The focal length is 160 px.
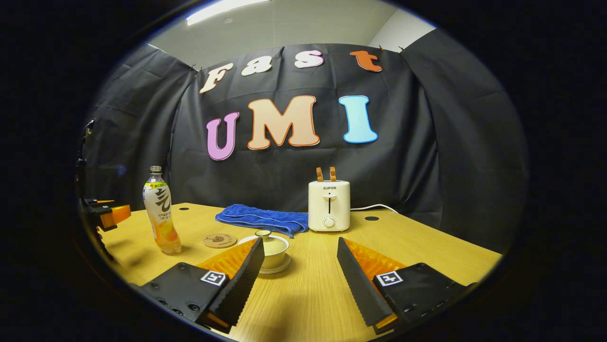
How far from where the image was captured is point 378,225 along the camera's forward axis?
47.3cm

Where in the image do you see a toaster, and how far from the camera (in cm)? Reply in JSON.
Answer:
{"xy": [328, 204], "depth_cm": 44.8}

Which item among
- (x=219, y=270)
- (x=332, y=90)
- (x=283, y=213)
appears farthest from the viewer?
(x=332, y=90)

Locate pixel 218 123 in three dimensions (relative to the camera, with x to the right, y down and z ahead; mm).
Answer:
(-595, -406, 895)

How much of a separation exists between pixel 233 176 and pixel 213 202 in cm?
26.5

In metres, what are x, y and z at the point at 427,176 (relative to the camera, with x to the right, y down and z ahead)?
(0.643, 0.015, 0.597)

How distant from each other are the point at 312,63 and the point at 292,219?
3.795 ft

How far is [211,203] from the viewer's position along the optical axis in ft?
2.925

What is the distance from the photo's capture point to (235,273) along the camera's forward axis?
7.5cm

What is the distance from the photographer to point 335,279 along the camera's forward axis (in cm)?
20.2

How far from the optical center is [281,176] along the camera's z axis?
847 mm

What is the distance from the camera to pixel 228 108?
894 mm

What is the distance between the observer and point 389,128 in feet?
2.414

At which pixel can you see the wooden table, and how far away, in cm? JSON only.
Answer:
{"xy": [417, 247], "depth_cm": 24.8}

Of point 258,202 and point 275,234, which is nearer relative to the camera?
point 275,234

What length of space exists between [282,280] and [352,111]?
92.6 centimetres

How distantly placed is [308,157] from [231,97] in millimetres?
782

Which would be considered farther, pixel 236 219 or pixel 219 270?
pixel 236 219

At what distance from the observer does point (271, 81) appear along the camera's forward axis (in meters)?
0.861
